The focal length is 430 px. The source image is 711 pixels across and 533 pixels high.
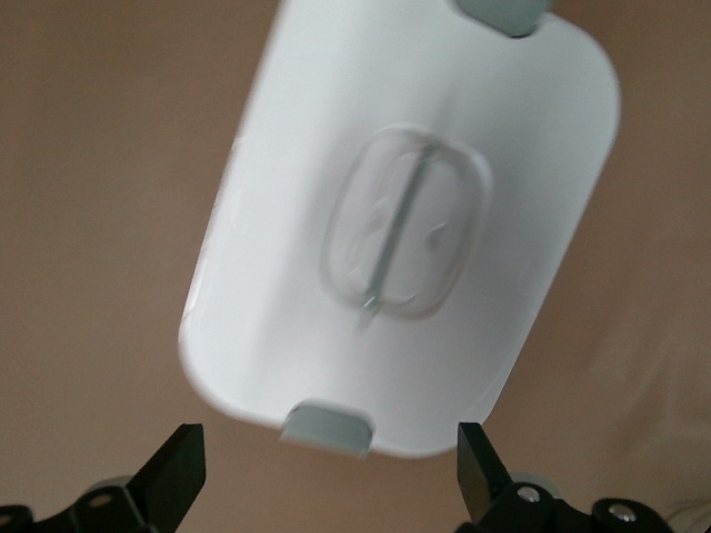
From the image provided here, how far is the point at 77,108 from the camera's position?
369 millimetres

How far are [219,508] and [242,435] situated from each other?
0.09 meters

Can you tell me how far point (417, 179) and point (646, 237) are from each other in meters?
0.34

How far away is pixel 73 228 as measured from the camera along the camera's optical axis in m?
0.39

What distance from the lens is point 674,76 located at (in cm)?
44.8

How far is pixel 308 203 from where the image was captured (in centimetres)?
27.5

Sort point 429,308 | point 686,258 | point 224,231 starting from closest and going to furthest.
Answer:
point 224,231
point 429,308
point 686,258

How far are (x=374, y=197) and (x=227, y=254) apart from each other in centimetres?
10.3

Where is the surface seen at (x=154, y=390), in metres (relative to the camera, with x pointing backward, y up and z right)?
(-0.428, -0.119, -0.204)

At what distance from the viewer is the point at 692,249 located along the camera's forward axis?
494 millimetres

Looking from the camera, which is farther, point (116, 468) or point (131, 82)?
point (116, 468)

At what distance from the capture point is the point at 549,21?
266mm

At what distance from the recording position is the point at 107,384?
419mm

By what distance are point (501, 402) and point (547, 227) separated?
0.27 meters

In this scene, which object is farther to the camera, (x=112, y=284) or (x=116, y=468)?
(x=116, y=468)

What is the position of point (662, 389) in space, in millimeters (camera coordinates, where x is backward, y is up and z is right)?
(-529, -146, 376)

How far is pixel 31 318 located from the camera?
0.40 meters

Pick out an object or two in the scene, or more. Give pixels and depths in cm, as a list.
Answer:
- lid (444, 123): 27.7 cm
